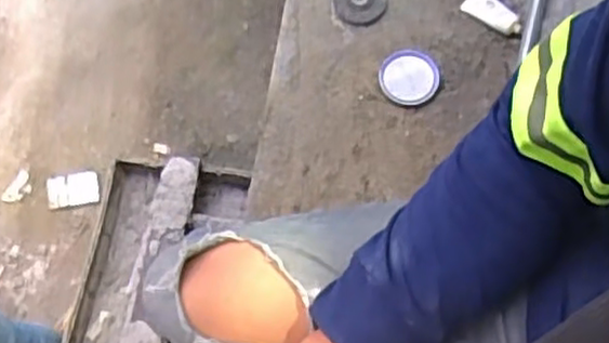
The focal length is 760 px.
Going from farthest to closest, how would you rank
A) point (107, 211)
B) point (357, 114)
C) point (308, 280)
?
point (107, 211)
point (357, 114)
point (308, 280)

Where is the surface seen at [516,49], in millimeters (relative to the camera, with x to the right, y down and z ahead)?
(339, -192, 1207)

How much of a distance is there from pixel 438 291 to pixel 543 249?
3.07 inches

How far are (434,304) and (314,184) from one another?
678 millimetres

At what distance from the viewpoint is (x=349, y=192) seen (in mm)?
1158

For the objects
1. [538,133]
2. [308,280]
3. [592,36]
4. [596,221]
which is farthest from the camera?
[308,280]

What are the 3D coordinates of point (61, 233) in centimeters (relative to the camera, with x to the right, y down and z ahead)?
(-60.7, 16.1, 197.1)

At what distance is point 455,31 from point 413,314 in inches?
32.63

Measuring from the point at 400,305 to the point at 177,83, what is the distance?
1.620 meters

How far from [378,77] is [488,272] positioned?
0.763 m

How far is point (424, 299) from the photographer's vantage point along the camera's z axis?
47.9 centimetres

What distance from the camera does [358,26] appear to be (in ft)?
4.062

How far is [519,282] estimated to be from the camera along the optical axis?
1.637 ft

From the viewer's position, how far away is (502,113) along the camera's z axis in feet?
1.605

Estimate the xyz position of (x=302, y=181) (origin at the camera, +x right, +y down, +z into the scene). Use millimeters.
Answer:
(0, 17, 1150)

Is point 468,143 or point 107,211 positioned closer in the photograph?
point 468,143

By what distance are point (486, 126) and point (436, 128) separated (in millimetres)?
687

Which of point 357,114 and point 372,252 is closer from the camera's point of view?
point 372,252

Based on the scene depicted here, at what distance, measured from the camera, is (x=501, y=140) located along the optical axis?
486 mm

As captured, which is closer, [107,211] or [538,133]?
[538,133]

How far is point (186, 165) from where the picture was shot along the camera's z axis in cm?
153.9

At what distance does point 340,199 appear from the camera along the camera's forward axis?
1.154 metres

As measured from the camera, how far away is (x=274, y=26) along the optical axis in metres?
2.127
